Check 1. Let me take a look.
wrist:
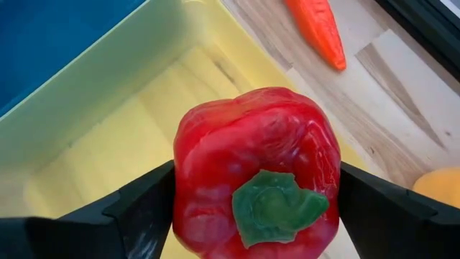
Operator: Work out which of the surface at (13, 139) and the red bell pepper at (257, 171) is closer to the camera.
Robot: The red bell pepper at (257, 171).
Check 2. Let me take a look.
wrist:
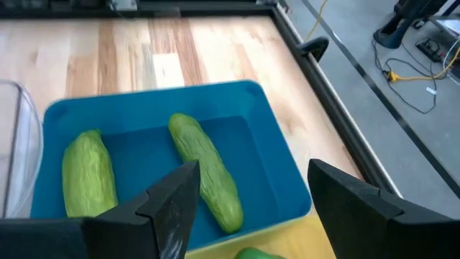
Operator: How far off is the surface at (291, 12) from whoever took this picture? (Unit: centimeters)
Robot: 220.4 cm.
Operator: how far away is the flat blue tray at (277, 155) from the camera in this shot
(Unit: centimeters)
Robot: 29.5 cm.
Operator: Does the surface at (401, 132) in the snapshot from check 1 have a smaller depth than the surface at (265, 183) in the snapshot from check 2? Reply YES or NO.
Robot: YES.
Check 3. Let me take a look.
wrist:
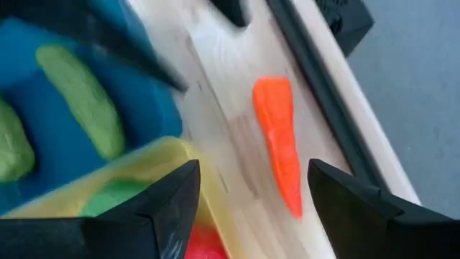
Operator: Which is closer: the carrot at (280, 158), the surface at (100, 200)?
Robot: The surface at (100, 200).
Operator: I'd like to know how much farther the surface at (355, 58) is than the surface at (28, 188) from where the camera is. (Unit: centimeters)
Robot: 75.7 cm.
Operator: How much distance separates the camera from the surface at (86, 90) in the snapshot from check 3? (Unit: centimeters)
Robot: 25.1 cm.
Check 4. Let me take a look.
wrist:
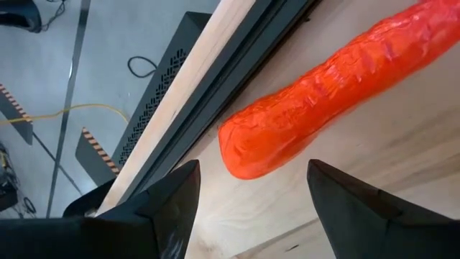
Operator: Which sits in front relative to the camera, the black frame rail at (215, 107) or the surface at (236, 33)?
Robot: The surface at (236, 33).
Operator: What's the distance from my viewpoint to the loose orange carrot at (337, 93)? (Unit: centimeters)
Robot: 9.9 cm.
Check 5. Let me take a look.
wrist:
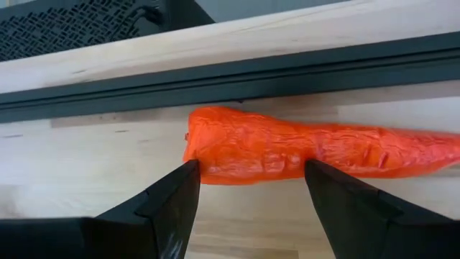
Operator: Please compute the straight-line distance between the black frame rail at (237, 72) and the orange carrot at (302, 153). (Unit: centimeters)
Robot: 5.2 cm.
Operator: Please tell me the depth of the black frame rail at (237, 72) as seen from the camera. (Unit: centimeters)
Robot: 12.1 cm.
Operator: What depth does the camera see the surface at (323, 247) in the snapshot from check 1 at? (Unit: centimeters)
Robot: 8.4 cm.
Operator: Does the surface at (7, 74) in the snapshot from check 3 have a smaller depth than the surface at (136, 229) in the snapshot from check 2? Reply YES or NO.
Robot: NO.
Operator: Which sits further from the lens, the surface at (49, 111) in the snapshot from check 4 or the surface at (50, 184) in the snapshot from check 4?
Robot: The surface at (50, 184) in the snapshot from check 4.
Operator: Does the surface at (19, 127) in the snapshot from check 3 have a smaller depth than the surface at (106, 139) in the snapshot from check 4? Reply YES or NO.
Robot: YES.
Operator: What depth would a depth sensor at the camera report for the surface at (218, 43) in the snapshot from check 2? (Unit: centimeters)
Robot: 45.8 cm.
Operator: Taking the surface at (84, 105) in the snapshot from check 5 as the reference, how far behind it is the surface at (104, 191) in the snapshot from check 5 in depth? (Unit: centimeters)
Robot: 2.3 cm.
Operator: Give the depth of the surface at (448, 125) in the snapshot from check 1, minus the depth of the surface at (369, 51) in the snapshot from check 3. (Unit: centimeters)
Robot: -85.8 cm.
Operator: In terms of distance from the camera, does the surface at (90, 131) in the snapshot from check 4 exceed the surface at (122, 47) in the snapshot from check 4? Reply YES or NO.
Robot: YES.
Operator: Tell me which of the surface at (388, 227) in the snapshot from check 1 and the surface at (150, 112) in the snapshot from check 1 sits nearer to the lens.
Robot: The surface at (388, 227) in the snapshot from check 1.
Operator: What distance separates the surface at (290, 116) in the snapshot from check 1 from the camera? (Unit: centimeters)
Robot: 7.7 cm.
